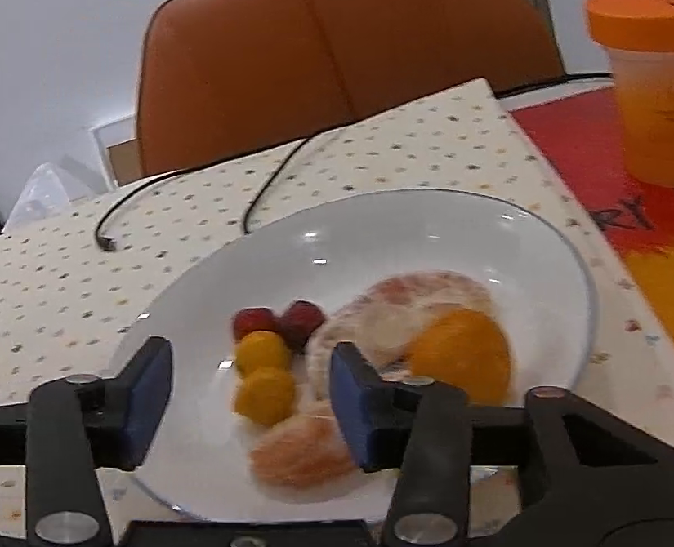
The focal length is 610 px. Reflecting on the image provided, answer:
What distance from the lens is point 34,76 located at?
162.0 cm

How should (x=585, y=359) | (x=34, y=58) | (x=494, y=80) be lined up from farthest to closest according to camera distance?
(x=34, y=58) > (x=494, y=80) > (x=585, y=359)

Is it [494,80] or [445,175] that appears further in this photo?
[494,80]

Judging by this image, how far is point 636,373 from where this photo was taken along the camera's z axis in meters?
0.221

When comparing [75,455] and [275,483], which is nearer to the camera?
[75,455]

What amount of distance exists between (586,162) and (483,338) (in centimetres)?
22.2

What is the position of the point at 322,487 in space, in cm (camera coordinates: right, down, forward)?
(-0.4, 7.9, 21.6)

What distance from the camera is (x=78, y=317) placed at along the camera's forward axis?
38.1 cm

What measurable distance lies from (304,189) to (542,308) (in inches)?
9.90

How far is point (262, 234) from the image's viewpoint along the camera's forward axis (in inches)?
13.07

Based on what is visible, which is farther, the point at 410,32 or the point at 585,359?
the point at 410,32

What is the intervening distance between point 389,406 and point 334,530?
0.135ft

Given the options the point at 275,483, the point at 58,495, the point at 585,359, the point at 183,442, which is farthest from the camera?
the point at 183,442

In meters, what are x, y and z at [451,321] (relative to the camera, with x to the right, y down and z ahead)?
(0.043, 0.018, 0.224)

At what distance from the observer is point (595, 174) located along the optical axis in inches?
14.38

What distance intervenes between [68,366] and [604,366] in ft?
0.943

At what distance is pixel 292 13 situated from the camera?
64.3 centimetres

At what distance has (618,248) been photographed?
30.0 centimetres

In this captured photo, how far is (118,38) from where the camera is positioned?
62.38 inches

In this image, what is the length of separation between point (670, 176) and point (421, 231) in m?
0.161

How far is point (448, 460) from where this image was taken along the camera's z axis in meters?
0.077

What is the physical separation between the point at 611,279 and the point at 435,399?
8.29 inches

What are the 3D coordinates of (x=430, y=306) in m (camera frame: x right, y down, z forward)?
(0.042, 0.015, 0.270)
